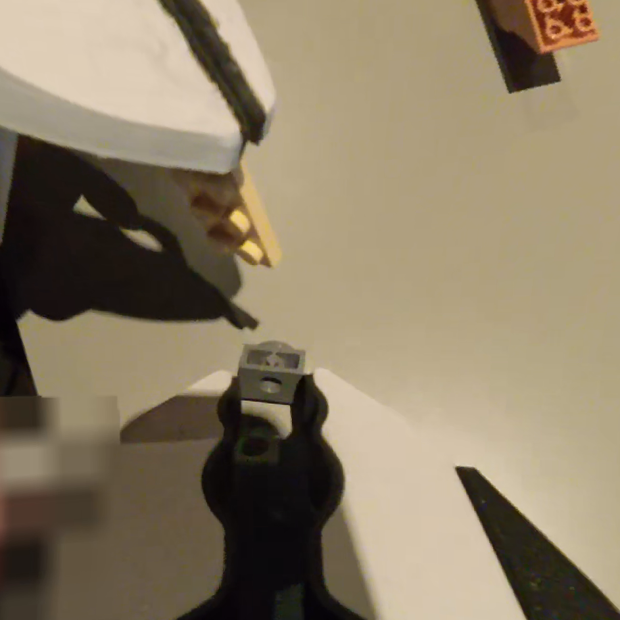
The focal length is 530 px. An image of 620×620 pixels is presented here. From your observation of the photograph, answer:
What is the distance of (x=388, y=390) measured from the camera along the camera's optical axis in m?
0.15

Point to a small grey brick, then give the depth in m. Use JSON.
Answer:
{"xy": [273, 363], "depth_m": 0.130}

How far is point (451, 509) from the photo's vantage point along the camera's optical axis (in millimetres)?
83

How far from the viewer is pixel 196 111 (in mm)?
74

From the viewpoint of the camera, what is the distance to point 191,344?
15.1 centimetres

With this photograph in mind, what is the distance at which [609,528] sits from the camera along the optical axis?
13.3 cm

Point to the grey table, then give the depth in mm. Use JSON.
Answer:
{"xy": [598, 399], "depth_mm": 146}

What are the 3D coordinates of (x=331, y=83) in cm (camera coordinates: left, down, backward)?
(-0.5, -6.6, -18.3)

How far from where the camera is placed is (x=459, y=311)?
15.5 centimetres

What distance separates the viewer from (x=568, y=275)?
15.9 centimetres

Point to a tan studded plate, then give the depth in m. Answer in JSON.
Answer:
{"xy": [248, 221], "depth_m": 0.099}

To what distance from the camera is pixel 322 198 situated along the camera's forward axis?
0.17m
